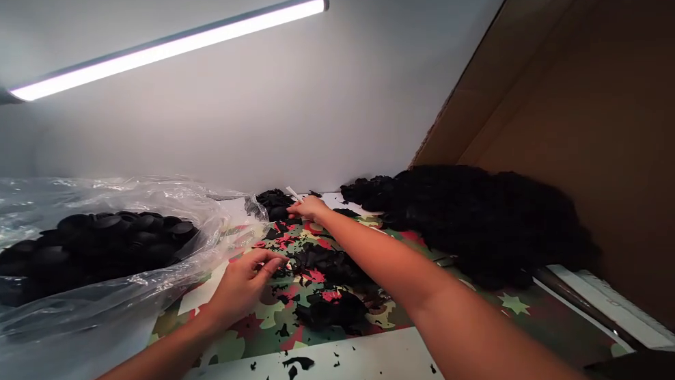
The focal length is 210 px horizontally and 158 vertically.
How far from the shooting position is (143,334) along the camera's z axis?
0.796 ft

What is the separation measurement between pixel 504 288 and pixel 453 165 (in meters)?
0.39

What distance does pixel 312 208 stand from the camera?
1.394 ft

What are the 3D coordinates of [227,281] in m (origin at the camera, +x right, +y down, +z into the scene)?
(-0.143, 0.159, 0.259)

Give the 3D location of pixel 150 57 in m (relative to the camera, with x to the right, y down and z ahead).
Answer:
(-0.206, -0.195, 0.202)

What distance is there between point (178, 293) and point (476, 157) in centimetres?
73.4

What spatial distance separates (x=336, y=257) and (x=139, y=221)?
1.077ft

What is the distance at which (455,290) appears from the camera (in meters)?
0.24

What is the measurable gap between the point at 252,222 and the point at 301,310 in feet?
0.83

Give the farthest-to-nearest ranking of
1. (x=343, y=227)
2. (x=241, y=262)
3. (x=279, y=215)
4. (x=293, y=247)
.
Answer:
(x=279, y=215)
(x=293, y=247)
(x=343, y=227)
(x=241, y=262)

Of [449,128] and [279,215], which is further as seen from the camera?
[449,128]

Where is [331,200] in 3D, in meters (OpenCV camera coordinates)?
(-0.021, 0.039, 0.604)

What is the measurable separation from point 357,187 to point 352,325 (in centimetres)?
37.0

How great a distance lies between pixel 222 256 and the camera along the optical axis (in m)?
0.35

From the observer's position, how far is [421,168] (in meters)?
0.66

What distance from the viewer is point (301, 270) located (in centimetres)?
37.5

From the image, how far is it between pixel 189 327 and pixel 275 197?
371 millimetres

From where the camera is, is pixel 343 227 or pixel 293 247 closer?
pixel 343 227

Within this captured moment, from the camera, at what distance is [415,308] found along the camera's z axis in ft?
0.83

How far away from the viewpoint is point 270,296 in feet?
1.06

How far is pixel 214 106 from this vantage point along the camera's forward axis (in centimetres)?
54.1

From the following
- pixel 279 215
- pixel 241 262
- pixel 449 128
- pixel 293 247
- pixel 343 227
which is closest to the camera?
pixel 241 262
